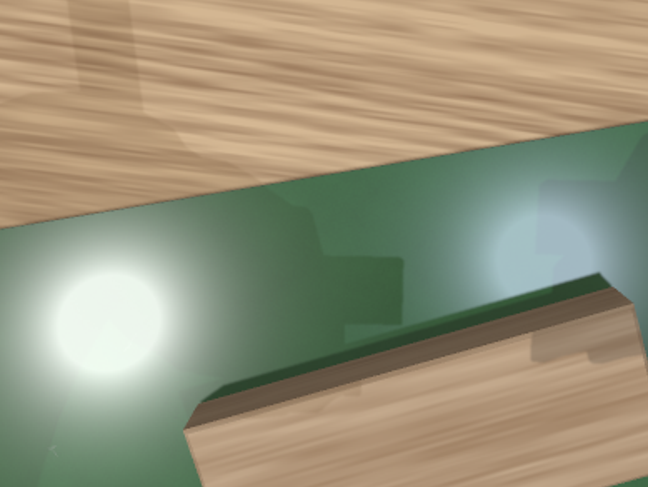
Q: What's the 3D distance the block @ <430, 436> to the spot at <132, 454>?
A: Roughly 97 millimetres.
Q: What's the 3D distance the spot at <430, 44> to the spot at <200, 452>?
A: Roughly 136 millimetres.
Q: What's the 3D distance the spot at <272, 407> to the spot at <472, 47>?
A: Roughly 120 millimetres.
